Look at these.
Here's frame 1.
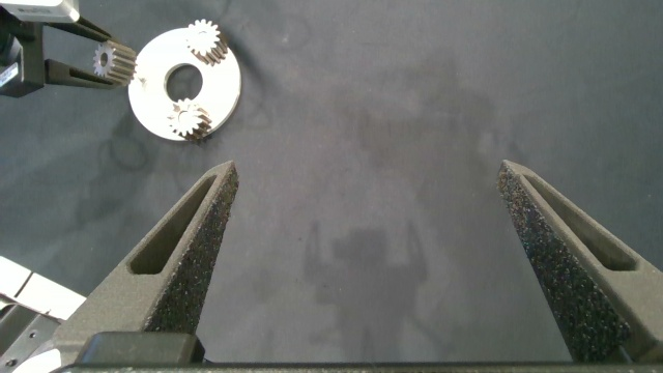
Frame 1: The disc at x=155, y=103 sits 40 cm from the camera.
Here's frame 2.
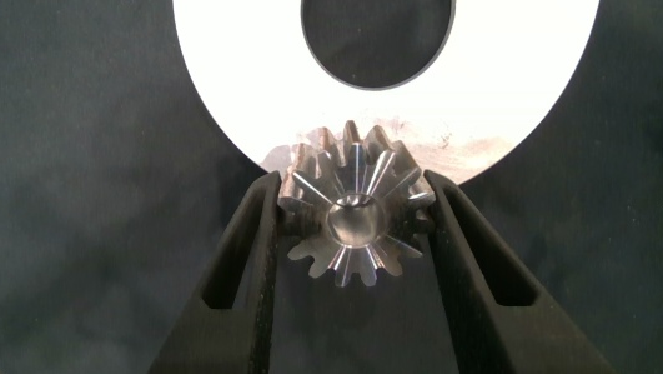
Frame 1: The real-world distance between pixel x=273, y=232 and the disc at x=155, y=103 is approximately 21 cm.
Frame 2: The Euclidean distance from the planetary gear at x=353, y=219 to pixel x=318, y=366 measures 13 cm.
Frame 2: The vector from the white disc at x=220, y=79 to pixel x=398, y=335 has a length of 14 cm.
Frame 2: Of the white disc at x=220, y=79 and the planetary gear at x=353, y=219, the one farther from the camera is the white disc.
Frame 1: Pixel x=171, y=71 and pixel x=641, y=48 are 53 cm apart.
